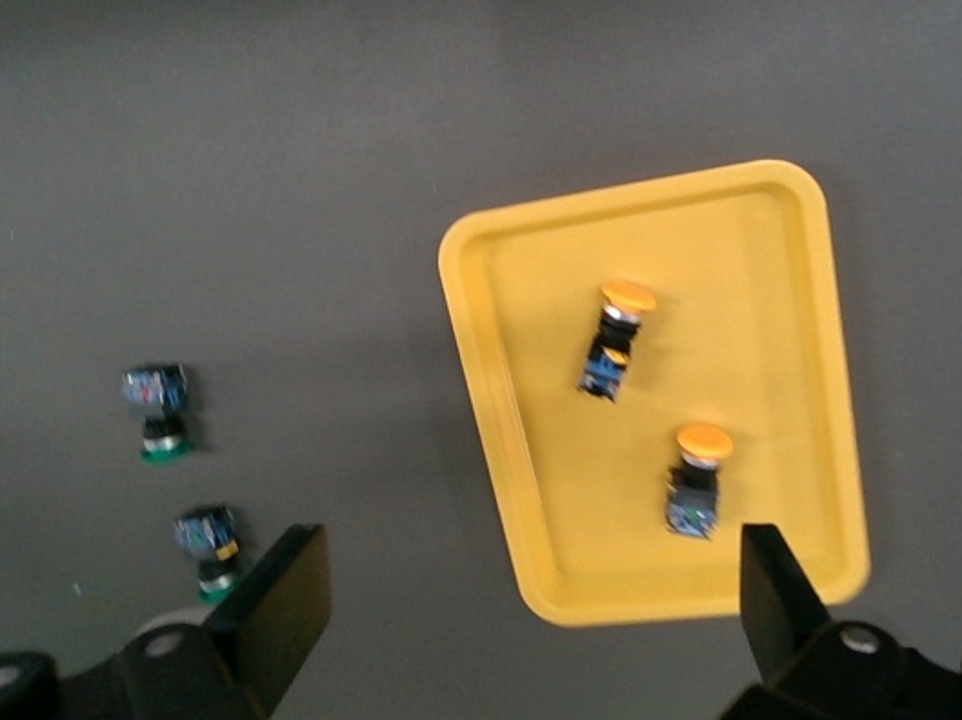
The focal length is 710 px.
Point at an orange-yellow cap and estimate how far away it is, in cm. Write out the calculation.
Location: (704, 442)
Endpoints: (677, 441), (731, 441)
Span in pixels = 731 - 677 = 54 px
Physical span ≈ 3.9 cm
Distance = focal length · physical span / span in pixels = 710 · 3.9 / 54 = 51.3 cm
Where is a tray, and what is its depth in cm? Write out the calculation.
Location: (741, 348)
Endpoints: (476, 423), (846, 375)
Span in pixels = √((846 - 476)² + (423 - 375)²) = 373 px
Physical span ≈ 26.5 cm
Distance = focal length · physical span / span in pixels = 710 · 26.5 / 373 = 50.4 cm
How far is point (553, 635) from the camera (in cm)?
60.3
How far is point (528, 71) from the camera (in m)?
0.487
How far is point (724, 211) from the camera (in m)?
0.487
